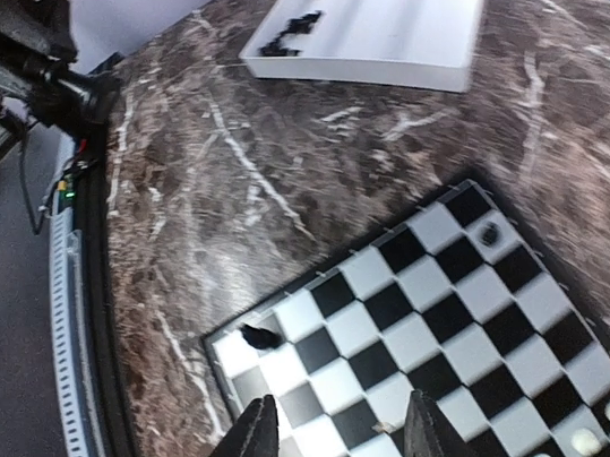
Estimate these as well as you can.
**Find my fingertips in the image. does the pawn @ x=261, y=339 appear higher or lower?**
Higher.

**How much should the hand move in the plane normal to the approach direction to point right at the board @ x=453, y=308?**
79mm right, 84mm down.

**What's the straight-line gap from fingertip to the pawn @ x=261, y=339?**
206mm.

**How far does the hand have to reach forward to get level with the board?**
150mm.

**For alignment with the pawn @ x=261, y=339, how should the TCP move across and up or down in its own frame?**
62mm left, 120mm down.

